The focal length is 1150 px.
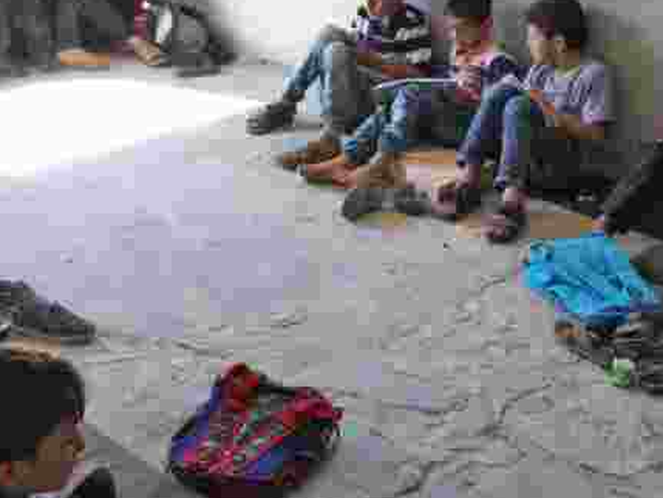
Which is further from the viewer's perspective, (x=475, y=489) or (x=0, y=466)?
(x=475, y=489)

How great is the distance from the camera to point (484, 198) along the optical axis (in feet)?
16.3

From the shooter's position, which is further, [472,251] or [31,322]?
[472,251]

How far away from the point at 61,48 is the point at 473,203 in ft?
10.0

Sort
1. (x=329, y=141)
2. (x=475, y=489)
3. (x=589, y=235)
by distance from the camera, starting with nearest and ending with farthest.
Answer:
(x=475, y=489) → (x=589, y=235) → (x=329, y=141)

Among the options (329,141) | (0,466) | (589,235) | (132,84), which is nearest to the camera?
(0,466)

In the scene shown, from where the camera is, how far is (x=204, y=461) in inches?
117

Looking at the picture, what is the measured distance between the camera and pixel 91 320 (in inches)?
150

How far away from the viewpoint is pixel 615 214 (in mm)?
4503

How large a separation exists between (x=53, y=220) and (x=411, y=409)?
190 centimetres

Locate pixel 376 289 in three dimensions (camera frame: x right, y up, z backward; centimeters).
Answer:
(16, -15, -410)

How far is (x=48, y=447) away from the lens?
196cm

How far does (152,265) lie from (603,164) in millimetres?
2120

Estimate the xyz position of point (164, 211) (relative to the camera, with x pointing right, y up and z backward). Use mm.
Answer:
(-671, 150, -4724)

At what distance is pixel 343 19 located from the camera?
245 inches

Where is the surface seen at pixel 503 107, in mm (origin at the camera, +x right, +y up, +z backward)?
(737, 604, -4925)

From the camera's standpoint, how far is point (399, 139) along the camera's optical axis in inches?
201

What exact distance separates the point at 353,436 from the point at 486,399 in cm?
46

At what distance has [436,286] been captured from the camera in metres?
4.15

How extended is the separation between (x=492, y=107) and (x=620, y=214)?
774 millimetres

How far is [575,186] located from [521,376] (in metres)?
1.71

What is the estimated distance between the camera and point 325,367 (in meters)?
3.57

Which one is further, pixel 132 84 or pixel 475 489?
pixel 132 84
